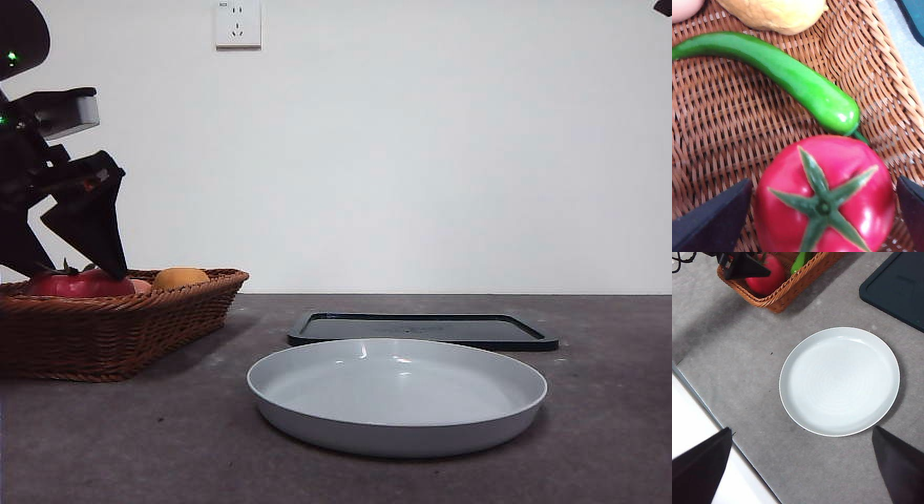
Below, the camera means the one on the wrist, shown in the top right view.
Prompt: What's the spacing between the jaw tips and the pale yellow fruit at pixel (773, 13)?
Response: roughly 5.0 in

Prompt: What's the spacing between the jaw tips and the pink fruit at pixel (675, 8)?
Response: roughly 6.8 in

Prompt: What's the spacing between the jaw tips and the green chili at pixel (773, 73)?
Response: roughly 3.8 in

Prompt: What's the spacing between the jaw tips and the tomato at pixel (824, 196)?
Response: roughly 0.3 in

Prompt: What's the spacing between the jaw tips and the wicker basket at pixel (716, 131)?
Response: roughly 4.3 in

